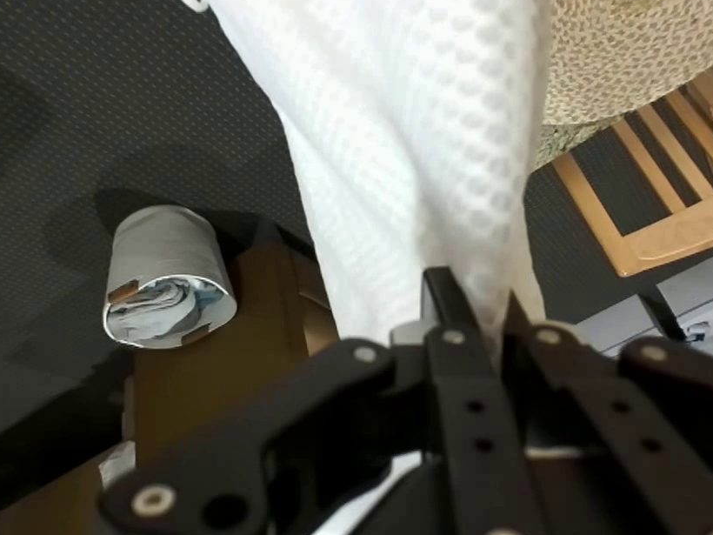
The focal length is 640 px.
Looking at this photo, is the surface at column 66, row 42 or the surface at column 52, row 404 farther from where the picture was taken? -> the surface at column 52, row 404
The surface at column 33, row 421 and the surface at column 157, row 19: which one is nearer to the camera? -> the surface at column 157, row 19
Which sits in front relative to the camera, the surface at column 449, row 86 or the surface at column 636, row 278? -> the surface at column 449, row 86
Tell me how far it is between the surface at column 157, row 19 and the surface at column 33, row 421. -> 2.22 metres
